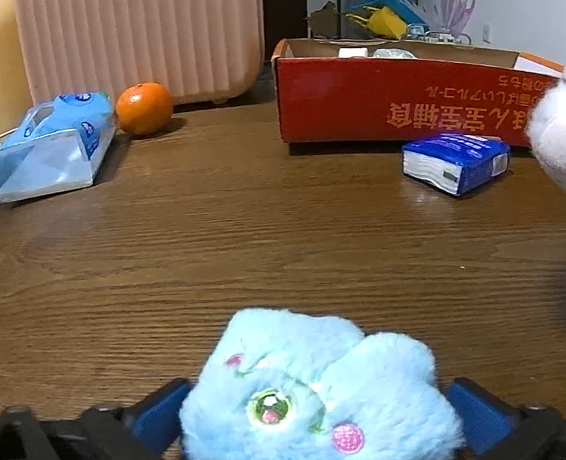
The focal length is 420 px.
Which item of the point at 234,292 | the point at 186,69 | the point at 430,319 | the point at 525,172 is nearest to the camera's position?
the point at 430,319

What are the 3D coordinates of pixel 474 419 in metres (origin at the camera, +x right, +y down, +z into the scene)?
(0.057, 0.056, 0.106)

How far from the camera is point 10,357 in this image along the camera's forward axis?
6.98 inches

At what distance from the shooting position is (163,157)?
1.198ft

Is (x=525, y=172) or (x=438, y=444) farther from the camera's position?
(x=525, y=172)

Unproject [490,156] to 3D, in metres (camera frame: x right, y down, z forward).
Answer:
(0.149, -0.057, 0.275)

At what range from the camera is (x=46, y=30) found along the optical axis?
1.334ft

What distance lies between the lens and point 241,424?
103mm

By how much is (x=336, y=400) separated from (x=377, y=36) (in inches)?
111.15

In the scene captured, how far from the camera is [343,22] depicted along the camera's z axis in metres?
2.675

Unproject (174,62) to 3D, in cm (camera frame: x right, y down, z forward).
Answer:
(-12.7, -19.5, 44.8)

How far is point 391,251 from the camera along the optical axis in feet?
0.743

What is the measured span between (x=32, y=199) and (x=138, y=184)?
0.360 feet

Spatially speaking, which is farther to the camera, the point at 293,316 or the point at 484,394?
the point at 293,316

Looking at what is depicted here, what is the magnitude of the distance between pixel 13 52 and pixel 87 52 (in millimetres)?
137

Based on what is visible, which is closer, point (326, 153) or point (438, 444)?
point (438, 444)

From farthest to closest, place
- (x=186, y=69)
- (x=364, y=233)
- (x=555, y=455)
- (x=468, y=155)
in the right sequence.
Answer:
(x=186, y=69), (x=468, y=155), (x=364, y=233), (x=555, y=455)

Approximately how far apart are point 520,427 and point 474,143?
10.06 inches

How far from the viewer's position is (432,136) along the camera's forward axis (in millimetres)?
302

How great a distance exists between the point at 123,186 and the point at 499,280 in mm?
282

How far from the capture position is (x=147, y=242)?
25.2 cm

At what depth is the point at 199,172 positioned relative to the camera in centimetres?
33.0

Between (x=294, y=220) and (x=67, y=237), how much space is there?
15.9 centimetres
